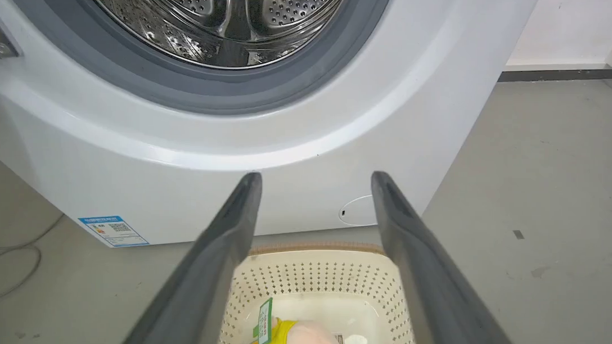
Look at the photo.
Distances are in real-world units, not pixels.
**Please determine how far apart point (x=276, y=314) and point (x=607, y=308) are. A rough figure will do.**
The distance is about 60 cm.

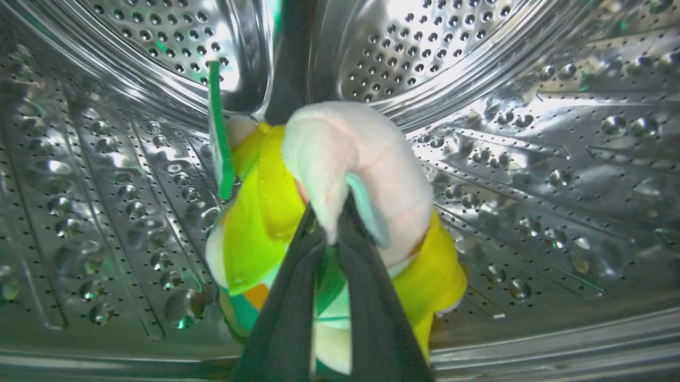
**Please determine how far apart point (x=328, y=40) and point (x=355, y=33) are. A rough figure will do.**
The distance is about 3 cm.

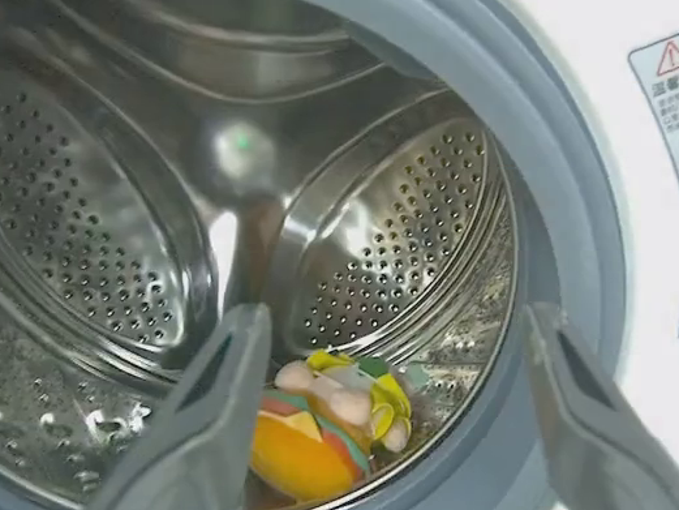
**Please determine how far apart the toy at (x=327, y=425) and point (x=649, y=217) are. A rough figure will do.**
The distance is about 34 cm.

